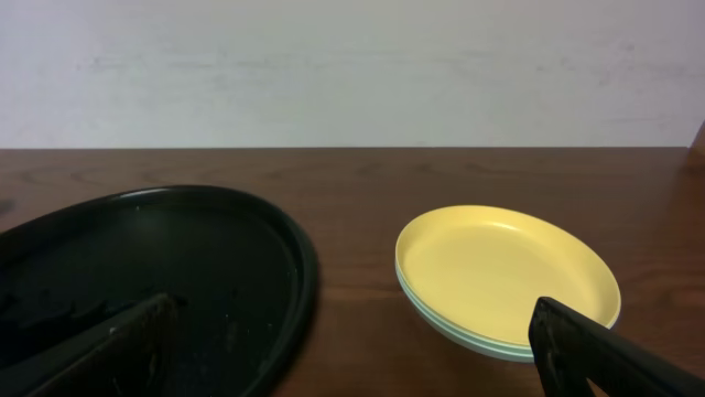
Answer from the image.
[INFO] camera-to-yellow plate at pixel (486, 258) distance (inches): 13.9
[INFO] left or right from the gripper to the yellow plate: right
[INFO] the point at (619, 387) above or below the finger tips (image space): below
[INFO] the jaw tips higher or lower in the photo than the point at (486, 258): lower
